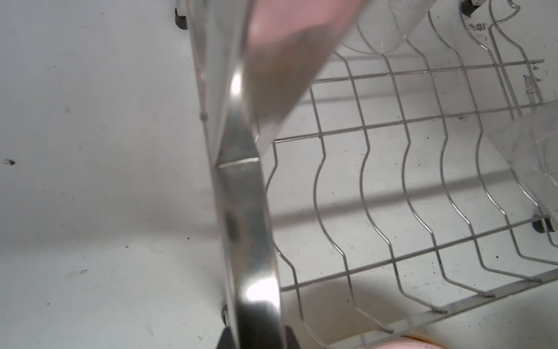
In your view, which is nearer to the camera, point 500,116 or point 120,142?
point 120,142

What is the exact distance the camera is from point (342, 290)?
0.713ft

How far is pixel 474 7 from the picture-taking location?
1.047 ft

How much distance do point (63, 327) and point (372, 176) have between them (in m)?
0.25

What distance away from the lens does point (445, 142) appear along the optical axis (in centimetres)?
26.9

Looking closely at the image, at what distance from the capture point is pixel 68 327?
164 mm

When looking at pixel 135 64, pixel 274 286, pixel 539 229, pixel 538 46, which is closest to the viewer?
pixel 274 286

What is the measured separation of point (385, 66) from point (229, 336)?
259 millimetres

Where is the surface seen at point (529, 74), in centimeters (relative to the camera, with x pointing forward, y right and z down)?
(33.1, 27.5, -10.3)

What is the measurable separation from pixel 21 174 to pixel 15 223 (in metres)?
0.03

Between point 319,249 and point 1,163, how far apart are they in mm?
234

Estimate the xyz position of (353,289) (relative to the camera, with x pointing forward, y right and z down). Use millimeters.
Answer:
(220, 58, 84)

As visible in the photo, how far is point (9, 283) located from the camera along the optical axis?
0.524 ft

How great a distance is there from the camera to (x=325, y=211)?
0.22 metres

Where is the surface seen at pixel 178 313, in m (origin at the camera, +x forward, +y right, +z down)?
(0.184, -0.071, 0.091)

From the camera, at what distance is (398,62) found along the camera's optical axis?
276 millimetres

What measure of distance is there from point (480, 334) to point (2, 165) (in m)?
0.39

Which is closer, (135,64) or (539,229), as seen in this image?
(135,64)

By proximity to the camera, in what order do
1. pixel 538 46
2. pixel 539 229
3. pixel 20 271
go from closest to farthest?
pixel 20 271, pixel 539 229, pixel 538 46

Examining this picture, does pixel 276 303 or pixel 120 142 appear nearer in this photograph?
pixel 276 303

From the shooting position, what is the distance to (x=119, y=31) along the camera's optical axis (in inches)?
8.46

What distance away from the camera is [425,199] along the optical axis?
0.818 feet
